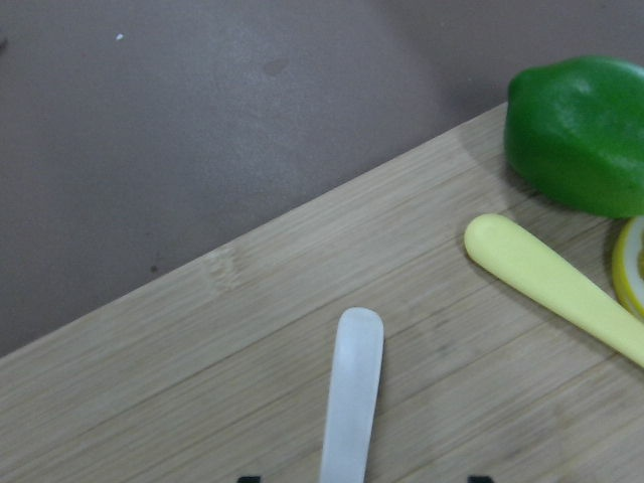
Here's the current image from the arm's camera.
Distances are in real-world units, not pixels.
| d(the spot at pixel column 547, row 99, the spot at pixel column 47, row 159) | 21.4 centimetres. |
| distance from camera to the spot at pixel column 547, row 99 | 15.6 centimetres. |
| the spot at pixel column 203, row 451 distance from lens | 16.9 centimetres. |
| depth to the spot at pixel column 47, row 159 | 21.8 centimetres. |
